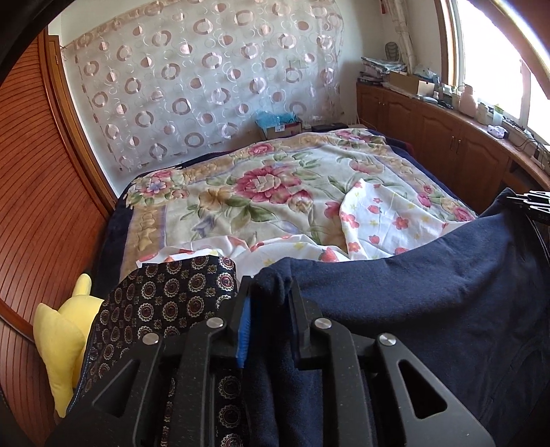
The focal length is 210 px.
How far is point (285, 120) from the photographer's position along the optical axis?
150.7 cm

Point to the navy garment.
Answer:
(429, 292)

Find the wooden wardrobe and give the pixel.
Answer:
[41,206]

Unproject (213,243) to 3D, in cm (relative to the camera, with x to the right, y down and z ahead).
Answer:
(-16.4, 3.6, 60.7)

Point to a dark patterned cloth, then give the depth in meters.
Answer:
[171,299], 0.141 meters

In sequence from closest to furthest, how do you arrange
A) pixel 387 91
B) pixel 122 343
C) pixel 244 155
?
1. pixel 122 343
2. pixel 244 155
3. pixel 387 91

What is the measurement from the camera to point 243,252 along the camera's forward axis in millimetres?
499

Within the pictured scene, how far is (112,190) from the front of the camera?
5.030 feet

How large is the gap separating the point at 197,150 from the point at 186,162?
0.608 m

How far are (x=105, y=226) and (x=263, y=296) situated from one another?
982 millimetres

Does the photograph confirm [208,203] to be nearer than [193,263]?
No

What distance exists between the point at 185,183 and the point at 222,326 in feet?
3.088

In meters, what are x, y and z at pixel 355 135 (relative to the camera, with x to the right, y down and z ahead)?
(0.490, -0.548, 1.056)

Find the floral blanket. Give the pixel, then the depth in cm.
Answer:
(261, 185), 80.6 cm

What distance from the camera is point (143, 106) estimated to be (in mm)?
1201

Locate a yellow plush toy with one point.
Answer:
[65, 326]

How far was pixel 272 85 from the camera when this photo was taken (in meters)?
1.401

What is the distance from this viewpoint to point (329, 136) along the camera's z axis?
1055mm

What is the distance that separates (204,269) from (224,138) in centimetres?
167.5

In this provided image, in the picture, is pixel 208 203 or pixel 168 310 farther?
pixel 208 203

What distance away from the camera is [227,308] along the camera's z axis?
89 millimetres

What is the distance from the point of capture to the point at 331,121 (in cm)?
168.5
